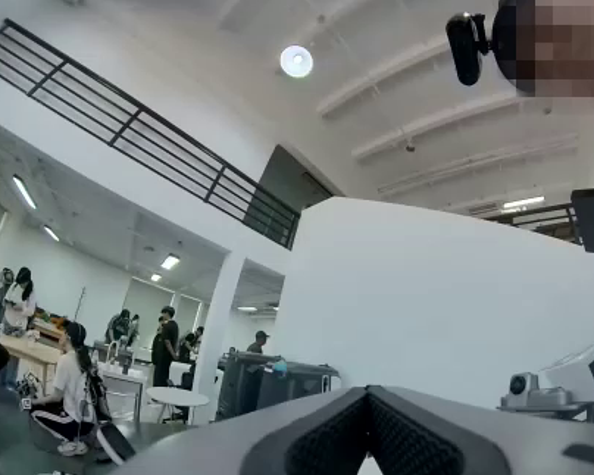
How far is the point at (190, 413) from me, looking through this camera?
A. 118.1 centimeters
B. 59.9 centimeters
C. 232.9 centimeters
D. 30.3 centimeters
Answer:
C
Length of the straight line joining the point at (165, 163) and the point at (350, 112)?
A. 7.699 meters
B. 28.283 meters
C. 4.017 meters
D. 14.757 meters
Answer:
C
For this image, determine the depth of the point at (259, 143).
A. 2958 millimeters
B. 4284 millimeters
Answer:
B
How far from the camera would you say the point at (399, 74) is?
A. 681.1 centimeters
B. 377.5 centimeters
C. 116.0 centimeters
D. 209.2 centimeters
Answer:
B
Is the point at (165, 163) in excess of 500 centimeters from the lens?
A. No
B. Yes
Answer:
A
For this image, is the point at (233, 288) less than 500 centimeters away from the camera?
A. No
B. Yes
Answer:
B
